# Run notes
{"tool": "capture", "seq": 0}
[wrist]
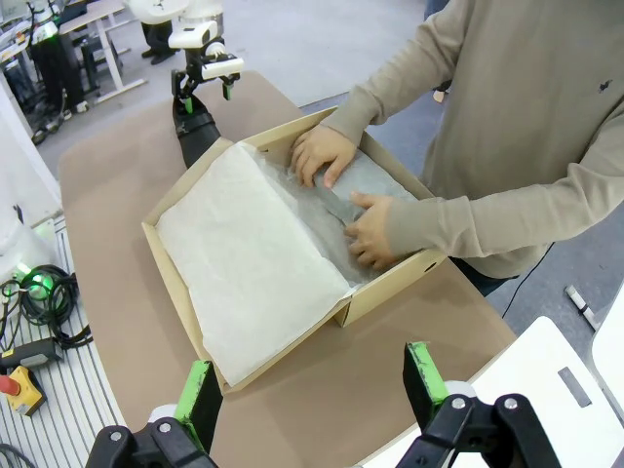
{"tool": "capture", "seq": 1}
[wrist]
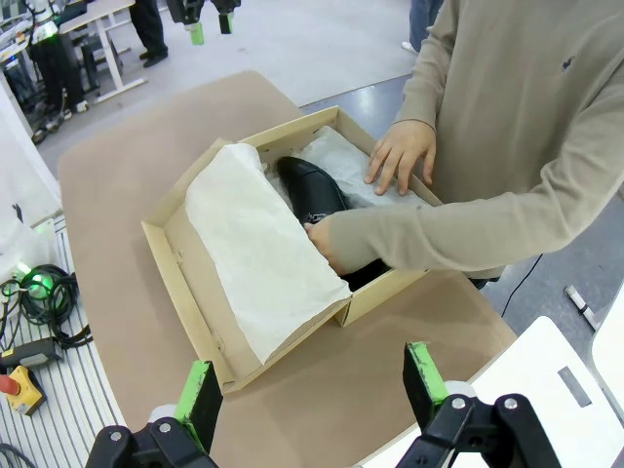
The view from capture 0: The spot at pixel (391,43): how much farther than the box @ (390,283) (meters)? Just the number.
1.876
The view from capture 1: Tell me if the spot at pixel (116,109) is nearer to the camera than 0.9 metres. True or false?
false
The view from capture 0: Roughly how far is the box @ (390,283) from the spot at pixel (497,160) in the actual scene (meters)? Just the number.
0.245
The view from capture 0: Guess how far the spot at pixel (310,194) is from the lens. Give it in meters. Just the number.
0.578
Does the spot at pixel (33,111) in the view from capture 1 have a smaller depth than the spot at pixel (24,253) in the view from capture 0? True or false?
false
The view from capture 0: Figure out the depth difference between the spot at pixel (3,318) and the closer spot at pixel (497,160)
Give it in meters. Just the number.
0.146
